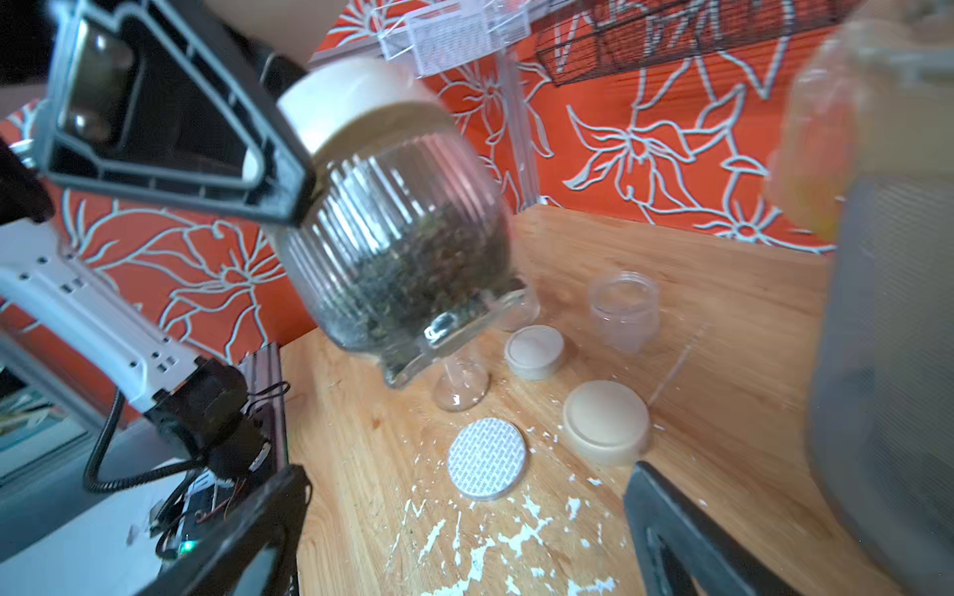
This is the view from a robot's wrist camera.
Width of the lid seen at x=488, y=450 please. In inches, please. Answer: I'd estimate 3.3 in.
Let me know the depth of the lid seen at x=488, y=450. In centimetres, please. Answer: It's 35.6 cm away.
